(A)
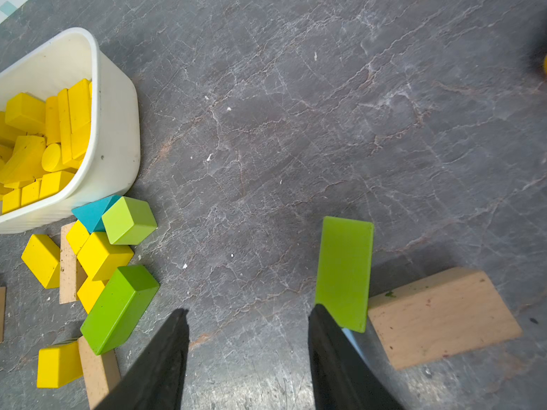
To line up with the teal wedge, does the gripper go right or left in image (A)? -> Left
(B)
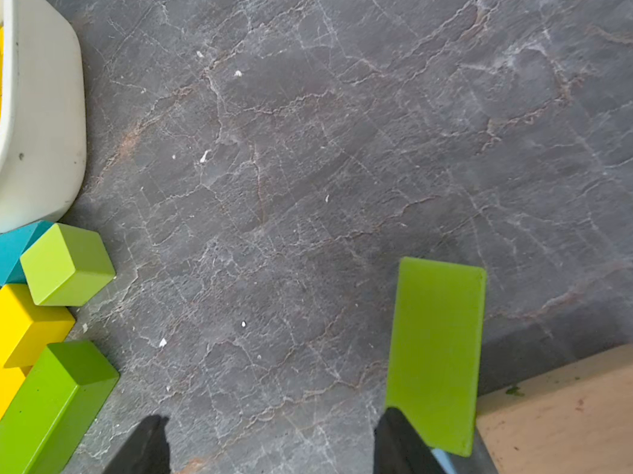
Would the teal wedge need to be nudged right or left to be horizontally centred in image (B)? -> Right
